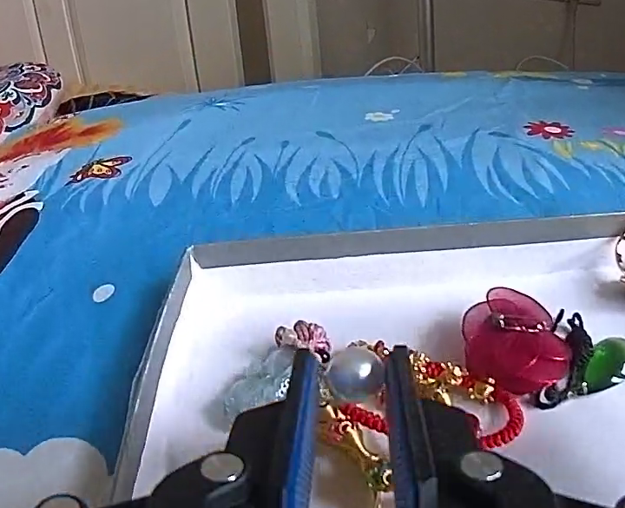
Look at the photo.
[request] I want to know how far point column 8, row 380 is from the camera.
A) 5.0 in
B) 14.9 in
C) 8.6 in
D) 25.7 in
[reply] C
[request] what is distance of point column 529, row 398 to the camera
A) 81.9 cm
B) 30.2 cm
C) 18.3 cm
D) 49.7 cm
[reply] C
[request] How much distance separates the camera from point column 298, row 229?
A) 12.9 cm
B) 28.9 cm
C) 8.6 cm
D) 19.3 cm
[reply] B
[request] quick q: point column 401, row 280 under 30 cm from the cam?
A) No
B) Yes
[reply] B
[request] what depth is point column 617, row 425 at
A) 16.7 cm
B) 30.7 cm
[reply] A
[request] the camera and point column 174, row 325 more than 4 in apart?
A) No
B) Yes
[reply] B
